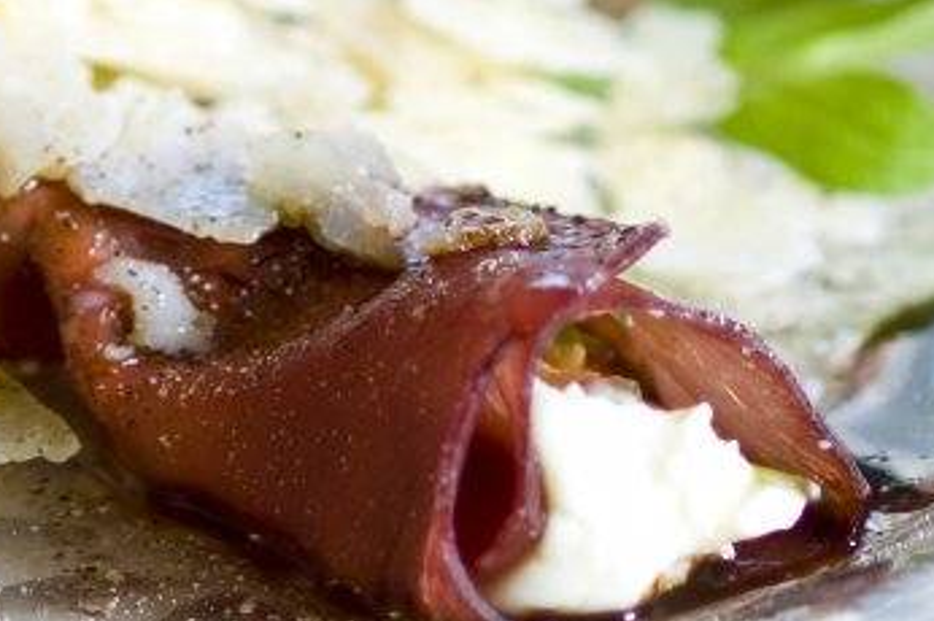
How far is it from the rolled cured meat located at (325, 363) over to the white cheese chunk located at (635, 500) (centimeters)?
About 2.1 centimeters.
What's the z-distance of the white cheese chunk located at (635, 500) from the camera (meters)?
It's roughly 0.429 meters from the lens.
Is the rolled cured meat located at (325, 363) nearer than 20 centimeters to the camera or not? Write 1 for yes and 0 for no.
0
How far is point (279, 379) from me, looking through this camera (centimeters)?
It's 43.3 centimeters away.
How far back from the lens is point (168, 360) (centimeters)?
I'd estimate 44.0 centimeters.
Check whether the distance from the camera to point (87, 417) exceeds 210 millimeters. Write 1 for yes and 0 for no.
1
